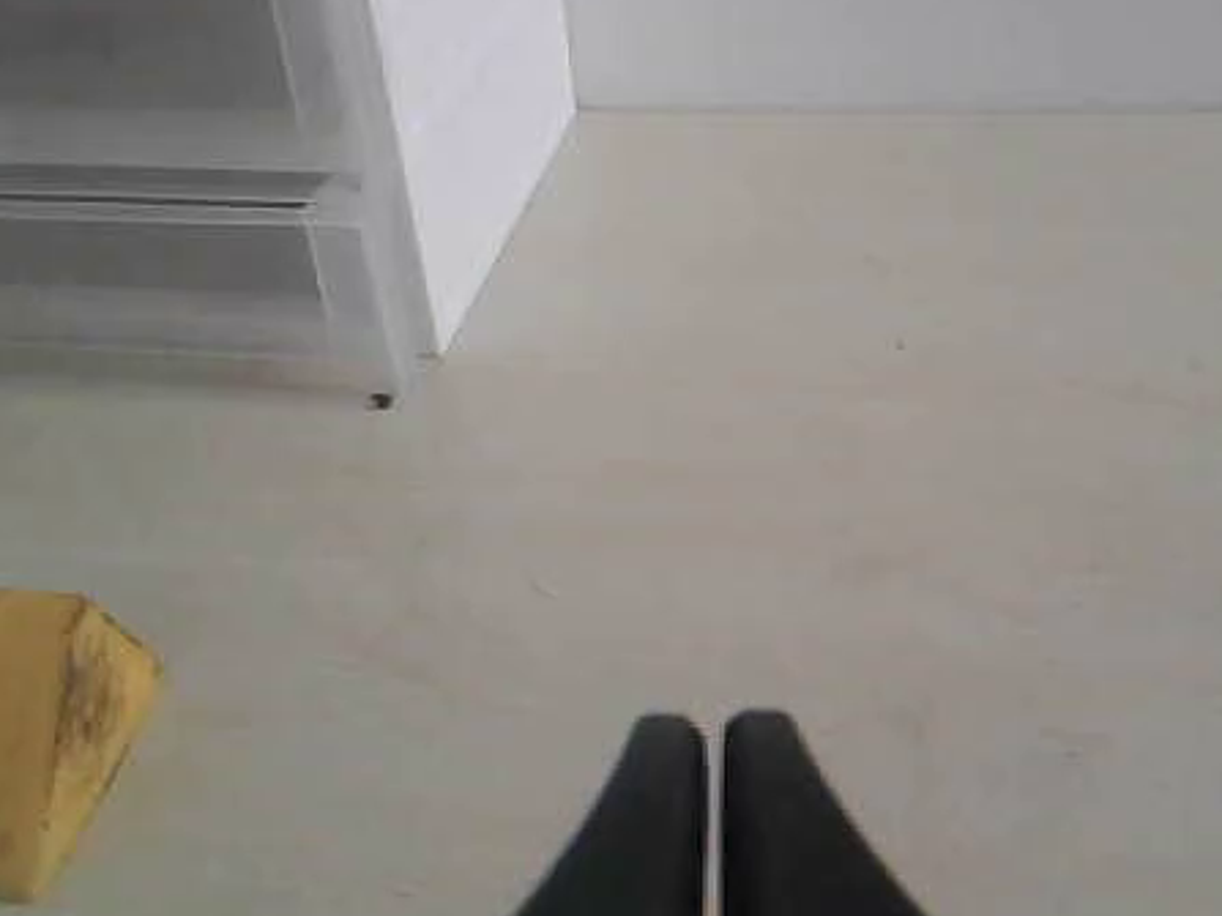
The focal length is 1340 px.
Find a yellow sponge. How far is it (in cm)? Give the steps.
Location: (31, 739)
Opposite edges: (18, 903), (62, 592)
Apparent size = sqrt((62 - 18)^2 + (903 - 592)^2) = 314 px
Real size ≈ 7.2 cm
Distance from the camera = focal length * real size / apparent size = 1340 * 7.2 / 314 = 30.7 cm
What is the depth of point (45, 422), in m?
0.470
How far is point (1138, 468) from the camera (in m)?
0.424
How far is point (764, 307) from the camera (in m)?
0.516
